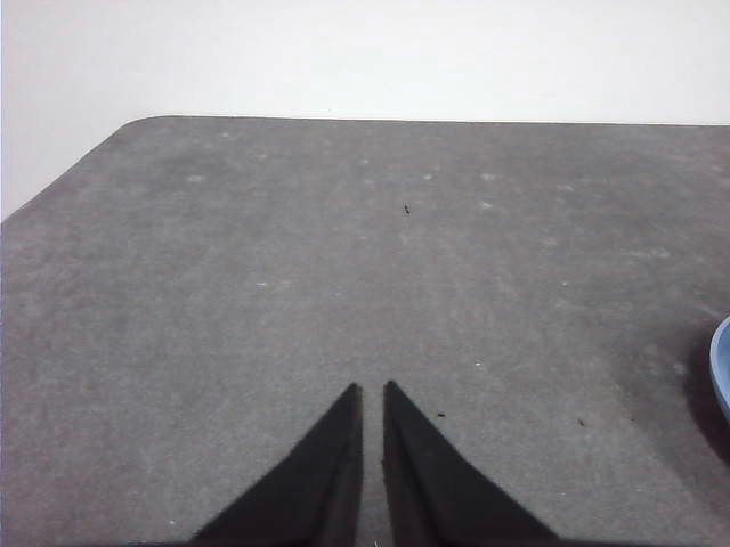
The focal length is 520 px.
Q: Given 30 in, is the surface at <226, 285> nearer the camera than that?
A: yes
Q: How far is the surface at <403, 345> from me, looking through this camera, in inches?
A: Depth: 12.4 in.
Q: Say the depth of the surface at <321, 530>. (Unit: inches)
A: It's 3.0 in away.
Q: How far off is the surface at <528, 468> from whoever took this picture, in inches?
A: Maybe 9.6 in.
